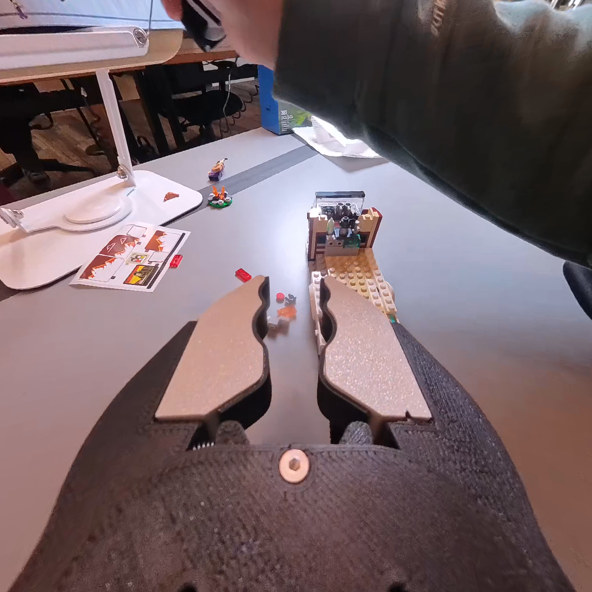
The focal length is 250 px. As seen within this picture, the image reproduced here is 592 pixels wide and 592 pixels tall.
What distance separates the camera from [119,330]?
0.21 meters

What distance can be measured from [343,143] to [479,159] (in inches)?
12.73

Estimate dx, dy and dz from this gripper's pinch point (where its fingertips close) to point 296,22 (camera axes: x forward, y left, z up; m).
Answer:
(0.004, 0.000, 0.154)

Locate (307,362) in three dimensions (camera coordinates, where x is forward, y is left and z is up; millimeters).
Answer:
(192, -9, -52)

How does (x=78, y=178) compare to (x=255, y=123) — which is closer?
(x=78, y=178)

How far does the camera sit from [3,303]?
8.81 inches

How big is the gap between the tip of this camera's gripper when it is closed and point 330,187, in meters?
0.29

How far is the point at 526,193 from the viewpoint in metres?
0.17

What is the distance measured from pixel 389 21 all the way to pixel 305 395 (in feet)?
0.78

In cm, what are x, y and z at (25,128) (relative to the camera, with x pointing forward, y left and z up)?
(135.5, 147.4, 91.2)

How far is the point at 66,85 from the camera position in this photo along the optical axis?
44.14 inches

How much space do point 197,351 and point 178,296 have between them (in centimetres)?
17.2

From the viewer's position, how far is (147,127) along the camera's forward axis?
7.261ft

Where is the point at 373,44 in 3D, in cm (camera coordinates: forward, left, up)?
(15.0, -4.7, 15.1)

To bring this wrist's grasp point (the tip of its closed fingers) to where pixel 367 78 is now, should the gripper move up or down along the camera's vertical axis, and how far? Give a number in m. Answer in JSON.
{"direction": "up", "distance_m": 0.131}

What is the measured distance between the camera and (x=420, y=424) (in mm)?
62

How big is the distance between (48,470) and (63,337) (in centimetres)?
10.0

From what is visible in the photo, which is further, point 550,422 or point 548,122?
point 550,422

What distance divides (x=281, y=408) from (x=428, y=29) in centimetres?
24.6

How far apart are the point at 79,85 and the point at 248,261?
1477 millimetres

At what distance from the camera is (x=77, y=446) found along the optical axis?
15.3cm

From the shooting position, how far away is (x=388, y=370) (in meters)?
0.07

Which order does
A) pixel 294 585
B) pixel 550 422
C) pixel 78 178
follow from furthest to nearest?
pixel 78 178
pixel 550 422
pixel 294 585

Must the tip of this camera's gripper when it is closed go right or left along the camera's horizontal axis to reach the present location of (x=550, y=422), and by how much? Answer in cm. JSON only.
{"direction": "right", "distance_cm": 17.0}

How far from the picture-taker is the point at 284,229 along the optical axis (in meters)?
0.31

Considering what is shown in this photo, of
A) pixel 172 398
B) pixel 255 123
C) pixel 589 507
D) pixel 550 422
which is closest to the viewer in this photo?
pixel 172 398

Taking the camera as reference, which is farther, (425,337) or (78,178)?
(78,178)
